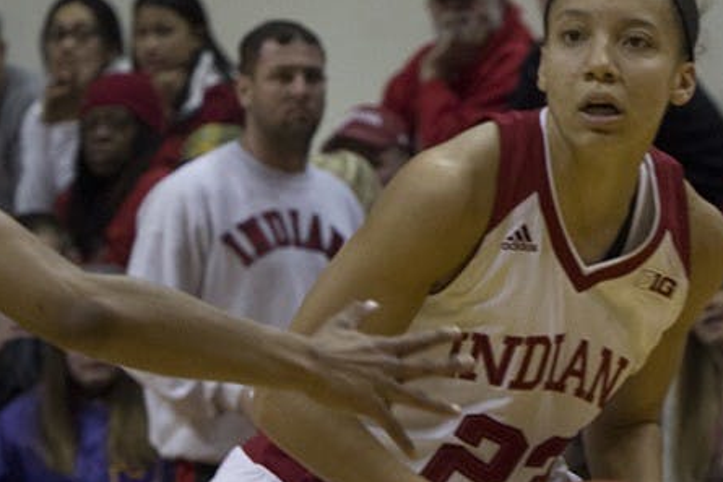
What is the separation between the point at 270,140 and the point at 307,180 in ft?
0.57

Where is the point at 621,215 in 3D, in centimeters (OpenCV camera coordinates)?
(42, -4, 848)

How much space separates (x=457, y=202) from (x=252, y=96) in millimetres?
5768

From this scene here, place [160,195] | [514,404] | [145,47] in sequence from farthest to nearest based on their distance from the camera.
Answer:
1. [145,47]
2. [160,195]
3. [514,404]

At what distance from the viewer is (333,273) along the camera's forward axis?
7976 millimetres

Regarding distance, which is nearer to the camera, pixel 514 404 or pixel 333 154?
pixel 514 404

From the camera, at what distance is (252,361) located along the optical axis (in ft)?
21.5

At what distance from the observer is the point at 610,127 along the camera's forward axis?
819cm

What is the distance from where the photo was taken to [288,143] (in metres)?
13.7

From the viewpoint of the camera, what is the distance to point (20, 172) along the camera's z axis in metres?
18.3

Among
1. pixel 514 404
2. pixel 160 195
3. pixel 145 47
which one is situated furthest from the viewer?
pixel 145 47

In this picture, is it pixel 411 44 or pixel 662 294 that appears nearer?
pixel 662 294

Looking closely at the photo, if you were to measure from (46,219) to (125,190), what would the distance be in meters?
0.37

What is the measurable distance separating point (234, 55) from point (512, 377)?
12716mm

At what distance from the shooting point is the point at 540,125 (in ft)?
27.5

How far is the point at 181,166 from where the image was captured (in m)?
14.4

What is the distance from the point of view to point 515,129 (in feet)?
27.3

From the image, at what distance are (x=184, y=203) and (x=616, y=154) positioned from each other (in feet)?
17.3

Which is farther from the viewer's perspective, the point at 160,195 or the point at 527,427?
the point at 160,195

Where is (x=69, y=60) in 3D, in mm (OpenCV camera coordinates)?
(-997, -615, 17844)

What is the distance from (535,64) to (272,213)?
162 centimetres

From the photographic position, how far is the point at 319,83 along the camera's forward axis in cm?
1380

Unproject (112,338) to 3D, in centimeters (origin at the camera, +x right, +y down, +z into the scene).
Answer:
(-31, 12, 661)
